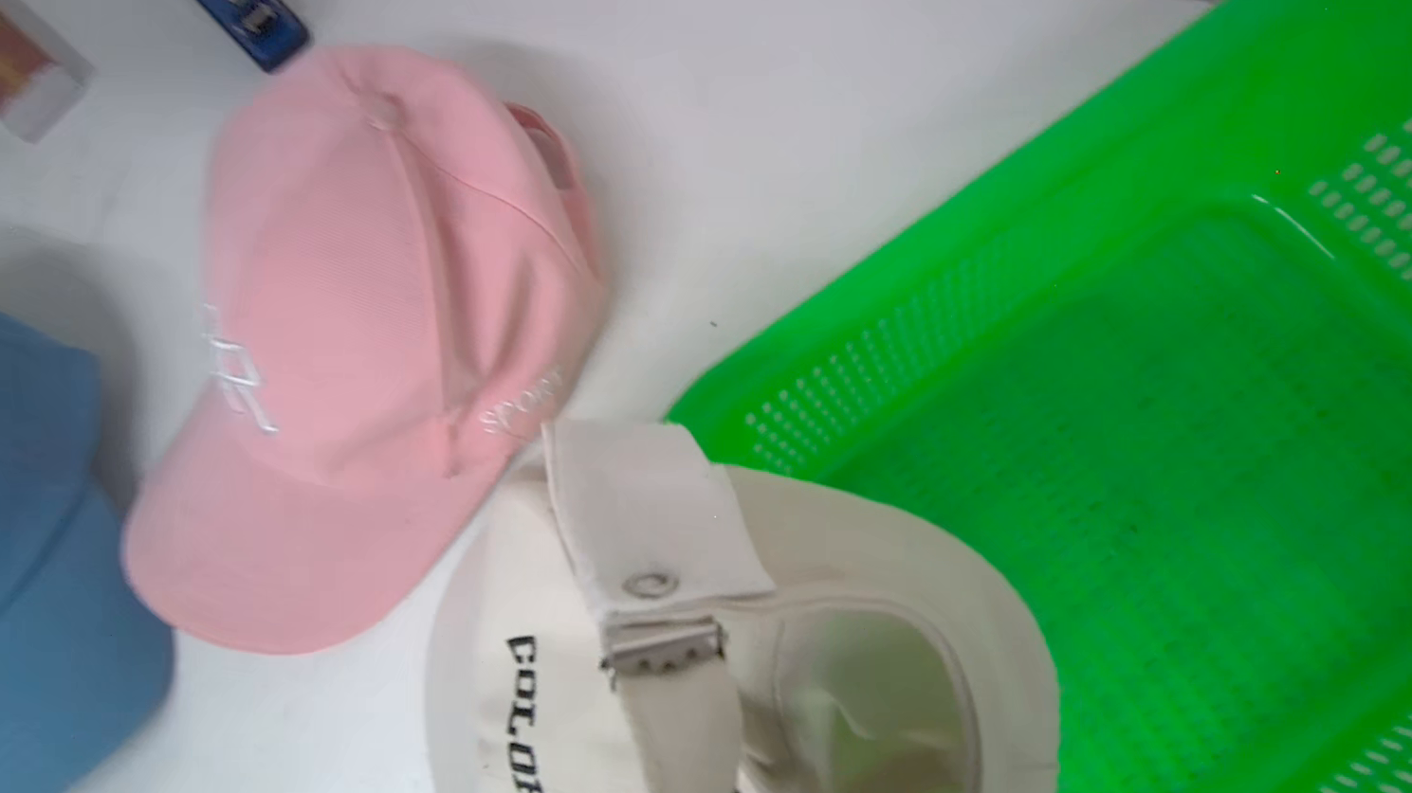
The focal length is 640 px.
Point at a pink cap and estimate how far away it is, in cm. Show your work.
Pixel: (403, 279)
Opposite edges: (310, 650), (448, 64)
Span in the image = √((448 - 310)² + (650 - 64)²) = 602 px
Real span ≈ 25.1 cm
Distance from the camera = focal length × real span / span in the image = 640 × 25.1 / 602 = 26.7 cm
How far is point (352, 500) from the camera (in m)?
0.291
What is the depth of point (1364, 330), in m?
0.291
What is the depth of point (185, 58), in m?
0.405
